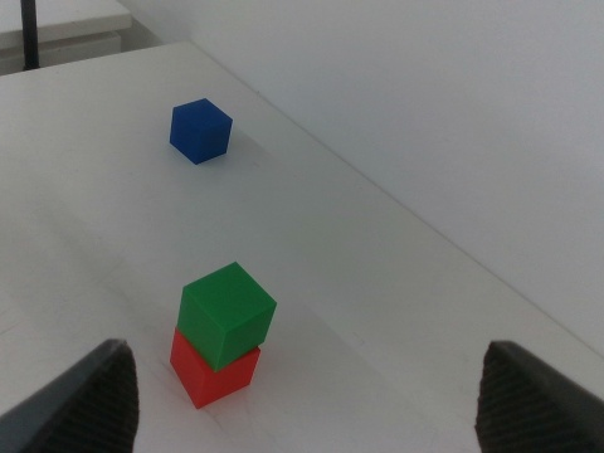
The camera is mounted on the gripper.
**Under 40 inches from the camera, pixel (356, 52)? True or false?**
True

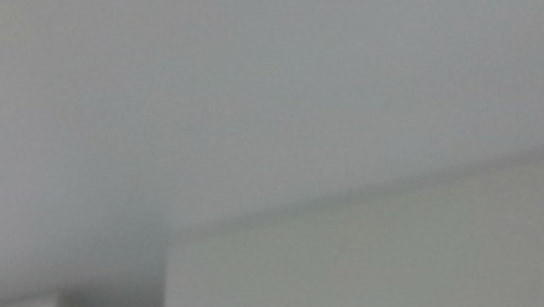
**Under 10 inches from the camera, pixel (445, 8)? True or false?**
False

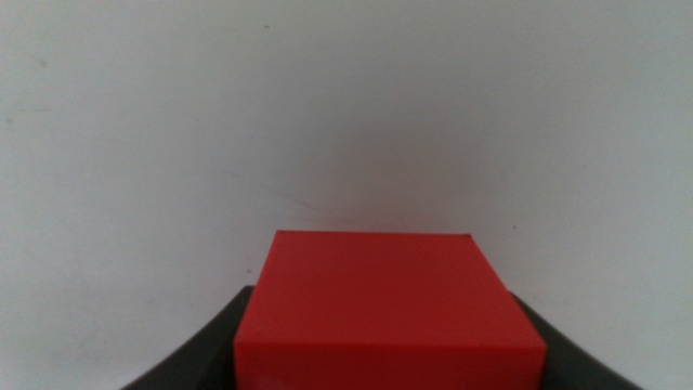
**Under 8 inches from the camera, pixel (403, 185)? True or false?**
True

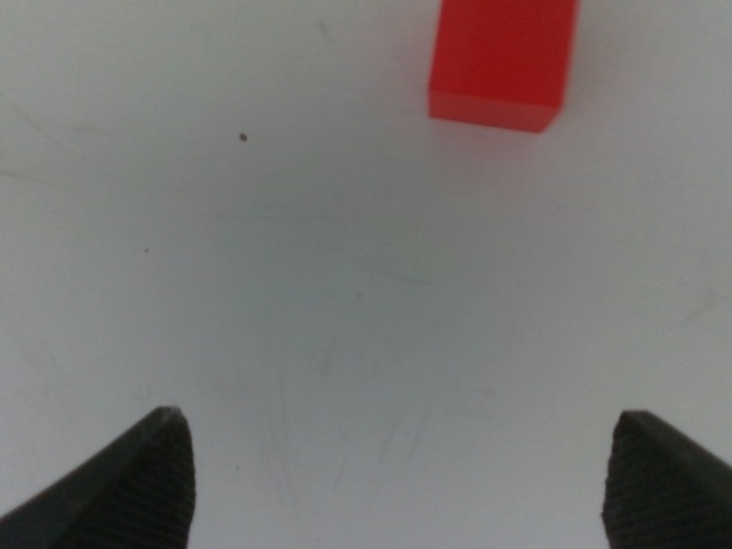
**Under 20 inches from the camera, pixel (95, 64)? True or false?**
True

